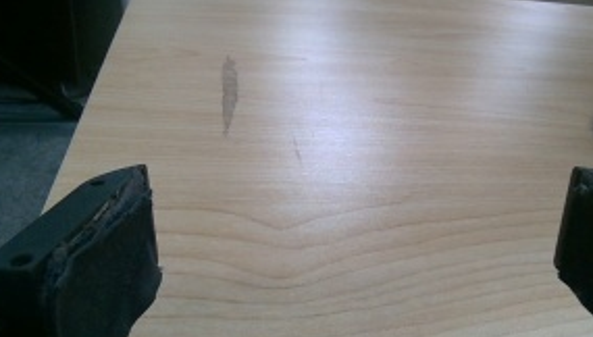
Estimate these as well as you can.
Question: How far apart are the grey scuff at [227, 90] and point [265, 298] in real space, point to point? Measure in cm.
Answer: 14.7

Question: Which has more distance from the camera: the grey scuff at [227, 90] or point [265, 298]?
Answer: grey scuff at [227, 90]

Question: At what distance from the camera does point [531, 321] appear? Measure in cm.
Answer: 16.0

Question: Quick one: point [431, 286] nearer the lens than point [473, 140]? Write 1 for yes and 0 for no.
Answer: 1

